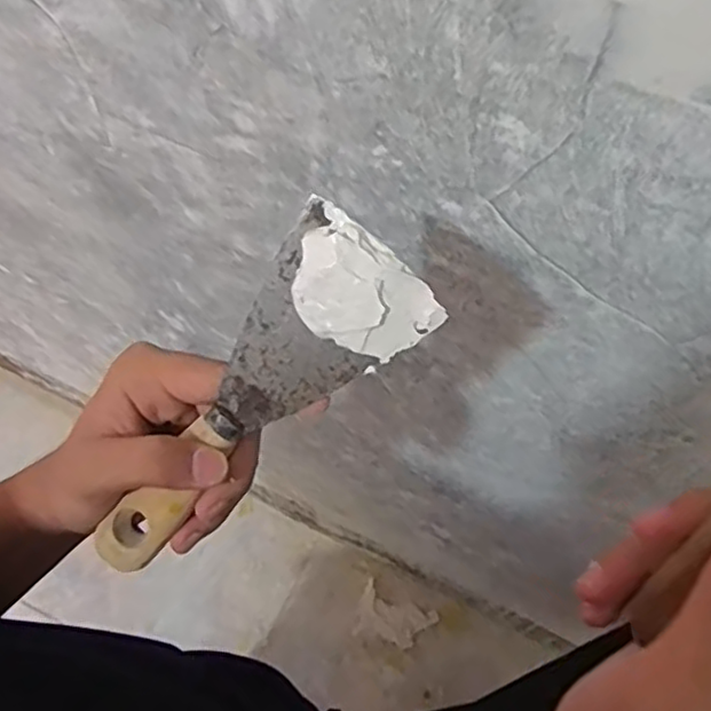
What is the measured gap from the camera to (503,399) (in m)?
0.49

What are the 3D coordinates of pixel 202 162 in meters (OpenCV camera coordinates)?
(-0.088, -0.111, 0.417)

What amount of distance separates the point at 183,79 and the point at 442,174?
0.453 feet

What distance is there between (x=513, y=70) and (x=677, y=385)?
0.21 meters

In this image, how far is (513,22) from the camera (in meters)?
0.26

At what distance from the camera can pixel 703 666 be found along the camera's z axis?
0.689 ft

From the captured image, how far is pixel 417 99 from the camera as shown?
0.31 m

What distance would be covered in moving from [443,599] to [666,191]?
0.94 meters

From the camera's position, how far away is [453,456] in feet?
2.03

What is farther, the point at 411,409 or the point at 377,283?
the point at 411,409

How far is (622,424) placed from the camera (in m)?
0.45

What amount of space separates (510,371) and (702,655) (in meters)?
0.27

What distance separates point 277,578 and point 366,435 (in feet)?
1.74

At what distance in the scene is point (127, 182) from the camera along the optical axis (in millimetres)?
475

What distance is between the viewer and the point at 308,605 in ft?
3.61

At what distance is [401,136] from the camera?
0.33 metres

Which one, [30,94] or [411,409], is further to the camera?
[411,409]

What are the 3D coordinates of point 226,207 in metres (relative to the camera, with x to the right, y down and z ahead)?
(-0.080, -0.091, 0.450)

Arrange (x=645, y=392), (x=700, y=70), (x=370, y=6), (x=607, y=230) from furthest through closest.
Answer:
(x=645, y=392), (x=607, y=230), (x=370, y=6), (x=700, y=70)

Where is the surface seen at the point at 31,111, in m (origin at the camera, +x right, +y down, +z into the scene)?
(-0.205, -0.154, 0.456)

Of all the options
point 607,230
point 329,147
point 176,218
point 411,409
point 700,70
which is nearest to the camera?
point 700,70

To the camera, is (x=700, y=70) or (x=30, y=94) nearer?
(x=700, y=70)
